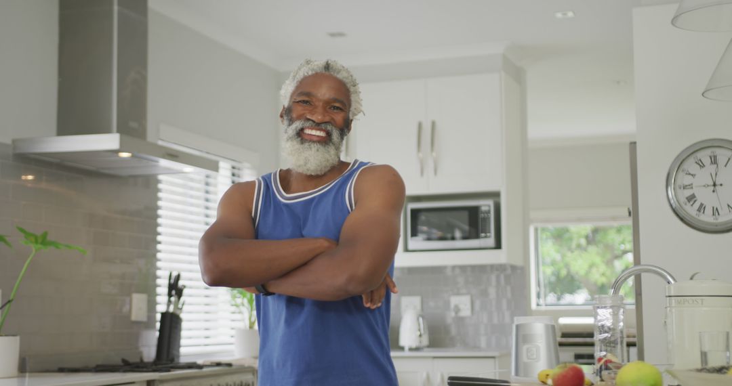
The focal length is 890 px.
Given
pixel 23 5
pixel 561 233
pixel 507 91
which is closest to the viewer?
pixel 23 5

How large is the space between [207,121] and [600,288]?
201 inches

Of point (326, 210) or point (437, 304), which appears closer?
point (326, 210)

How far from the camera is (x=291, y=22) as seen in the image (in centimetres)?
467

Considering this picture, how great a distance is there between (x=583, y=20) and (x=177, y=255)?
2.44 m

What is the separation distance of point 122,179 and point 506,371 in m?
2.24

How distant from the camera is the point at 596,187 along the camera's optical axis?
805 cm

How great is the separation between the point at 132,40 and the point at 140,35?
0.08 metres

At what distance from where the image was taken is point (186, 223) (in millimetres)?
4559

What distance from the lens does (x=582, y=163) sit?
320 inches

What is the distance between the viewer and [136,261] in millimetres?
4062

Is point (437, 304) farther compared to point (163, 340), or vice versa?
point (437, 304)

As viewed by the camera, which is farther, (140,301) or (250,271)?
(140,301)

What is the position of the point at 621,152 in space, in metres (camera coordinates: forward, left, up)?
(8.00, -2.30, 0.36)

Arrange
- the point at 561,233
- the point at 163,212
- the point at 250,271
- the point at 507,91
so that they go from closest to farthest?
the point at 250,271, the point at 163,212, the point at 507,91, the point at 561,233

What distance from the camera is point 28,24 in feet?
11.6

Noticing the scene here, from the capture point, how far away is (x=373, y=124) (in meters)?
5.30

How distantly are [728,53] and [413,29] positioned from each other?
2.54 metres

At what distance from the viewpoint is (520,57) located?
5.40m

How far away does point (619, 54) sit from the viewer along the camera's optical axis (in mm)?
5395

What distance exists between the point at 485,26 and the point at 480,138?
2.19 ft

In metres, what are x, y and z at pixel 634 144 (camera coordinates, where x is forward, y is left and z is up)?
(4.22, -1.27, 0.23)

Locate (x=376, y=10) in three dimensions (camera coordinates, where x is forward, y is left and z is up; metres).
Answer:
(4.48, -0.05, 0.92)
